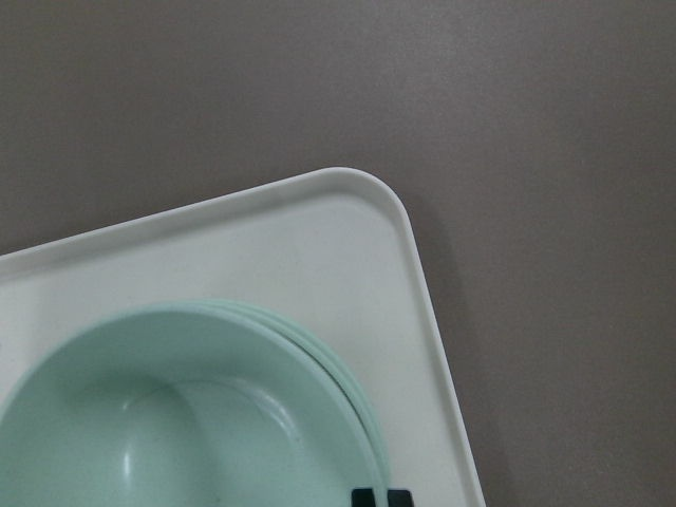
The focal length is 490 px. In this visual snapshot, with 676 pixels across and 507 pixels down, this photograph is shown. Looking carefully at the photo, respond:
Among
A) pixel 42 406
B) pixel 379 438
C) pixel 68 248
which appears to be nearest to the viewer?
pixel 42 406

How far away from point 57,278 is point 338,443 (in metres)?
0.167

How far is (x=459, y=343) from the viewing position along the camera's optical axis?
23.4 centimetres

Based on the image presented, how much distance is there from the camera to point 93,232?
245 mm

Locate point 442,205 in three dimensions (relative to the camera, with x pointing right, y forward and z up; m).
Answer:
(0.051, 0.241, 0.023)

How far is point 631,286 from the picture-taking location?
0.229 m

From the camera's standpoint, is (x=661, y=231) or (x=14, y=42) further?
(x=14, y=42)

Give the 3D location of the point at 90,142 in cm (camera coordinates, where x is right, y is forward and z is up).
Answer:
(-13.3, 26.1, 5.9)

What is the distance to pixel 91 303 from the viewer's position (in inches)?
9.85

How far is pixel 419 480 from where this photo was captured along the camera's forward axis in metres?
0.226

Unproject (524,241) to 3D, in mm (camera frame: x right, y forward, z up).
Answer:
(89, 236, 5)

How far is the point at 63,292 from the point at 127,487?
105 millimetres

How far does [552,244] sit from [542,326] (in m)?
0.040

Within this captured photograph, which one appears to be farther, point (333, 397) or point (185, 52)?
point (185, 52)

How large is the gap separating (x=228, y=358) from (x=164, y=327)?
31 millimetres

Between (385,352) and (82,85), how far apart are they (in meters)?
0.215

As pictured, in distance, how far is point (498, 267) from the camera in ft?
0.773

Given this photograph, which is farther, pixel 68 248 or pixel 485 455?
pixel 68 248

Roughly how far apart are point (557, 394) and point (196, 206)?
0.194 m

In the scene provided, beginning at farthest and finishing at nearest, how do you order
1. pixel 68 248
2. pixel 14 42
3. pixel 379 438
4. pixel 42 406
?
pixel 14 42 > pixel 68 248 > pixel 379 438 > pixel 42 406

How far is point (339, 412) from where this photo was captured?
0.208 m

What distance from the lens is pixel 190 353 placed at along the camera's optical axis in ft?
0.680

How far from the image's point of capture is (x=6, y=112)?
26.7 centimetres
